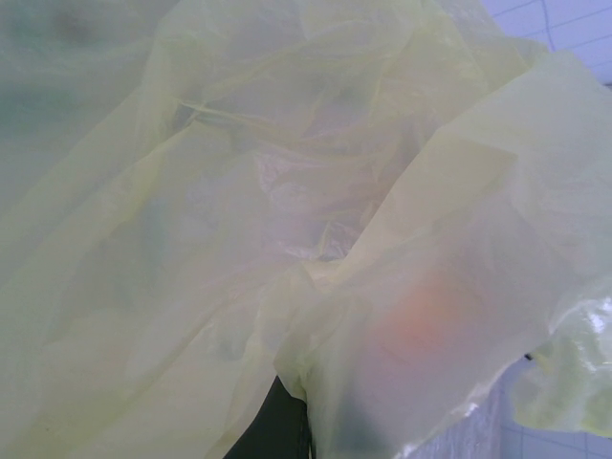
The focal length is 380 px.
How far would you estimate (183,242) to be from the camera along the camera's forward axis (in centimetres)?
24.7

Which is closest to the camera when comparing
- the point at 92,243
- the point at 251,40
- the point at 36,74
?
the point at 36,74

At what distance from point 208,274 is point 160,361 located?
0.06 m

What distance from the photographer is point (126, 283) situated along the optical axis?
0.23 meters

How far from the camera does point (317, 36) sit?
0.34m

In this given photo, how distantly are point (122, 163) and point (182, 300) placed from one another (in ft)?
0.31

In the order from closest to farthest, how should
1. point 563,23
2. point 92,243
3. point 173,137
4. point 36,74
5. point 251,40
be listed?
point 36,74, point 92,243, point 173,137, point 251,40, point 563,23

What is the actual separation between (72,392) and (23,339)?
0.124 feet

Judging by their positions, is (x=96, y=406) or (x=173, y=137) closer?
(x=96, y=406)

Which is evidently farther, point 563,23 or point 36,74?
point 563,23

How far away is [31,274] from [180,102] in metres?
0.14

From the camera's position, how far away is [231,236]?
26.3cm

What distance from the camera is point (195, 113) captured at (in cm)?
26.6

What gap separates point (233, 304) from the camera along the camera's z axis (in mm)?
255

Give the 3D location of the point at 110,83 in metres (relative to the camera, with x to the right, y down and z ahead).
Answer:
(-0.113, -0.086, 0.216)

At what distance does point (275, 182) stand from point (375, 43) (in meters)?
0.20

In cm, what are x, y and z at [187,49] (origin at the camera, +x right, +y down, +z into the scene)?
(-7.9, -12.3, 25.2)

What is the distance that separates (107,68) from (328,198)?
0.602 feet

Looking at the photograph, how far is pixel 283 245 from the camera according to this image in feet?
0.94

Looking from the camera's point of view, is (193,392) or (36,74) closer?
(36,74)

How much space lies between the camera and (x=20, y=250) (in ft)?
0.64

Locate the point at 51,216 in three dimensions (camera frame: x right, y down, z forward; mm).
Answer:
(-139, -8, 203)

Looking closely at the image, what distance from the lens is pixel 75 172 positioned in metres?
0.21
